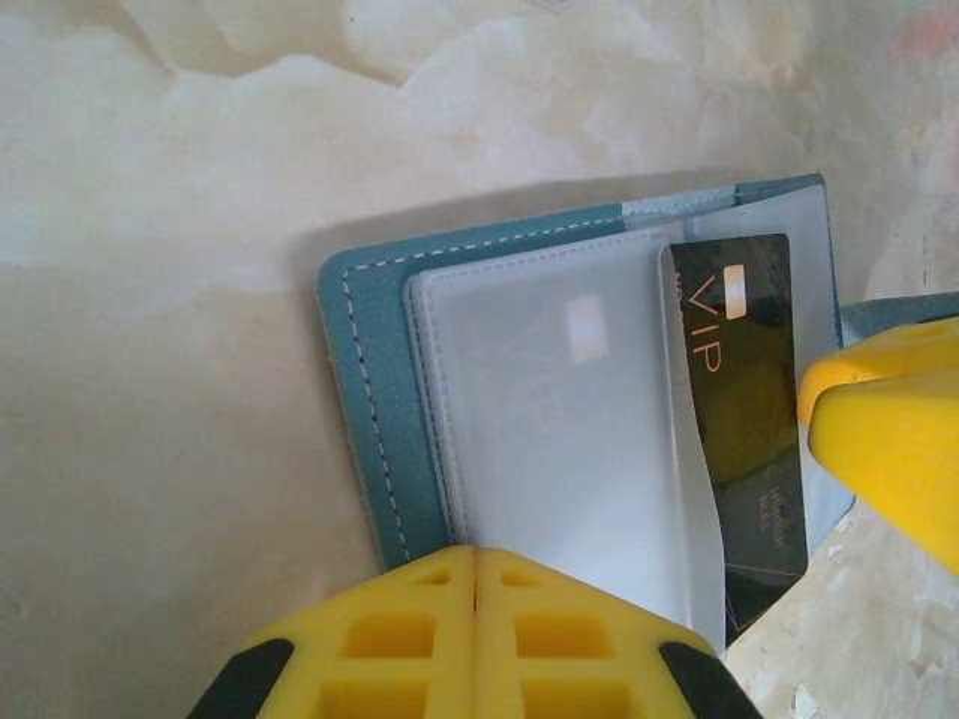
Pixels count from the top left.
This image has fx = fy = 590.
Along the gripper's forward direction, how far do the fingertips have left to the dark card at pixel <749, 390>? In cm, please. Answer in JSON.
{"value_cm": 4.4}
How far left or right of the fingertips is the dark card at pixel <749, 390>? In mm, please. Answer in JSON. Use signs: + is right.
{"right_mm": 60}
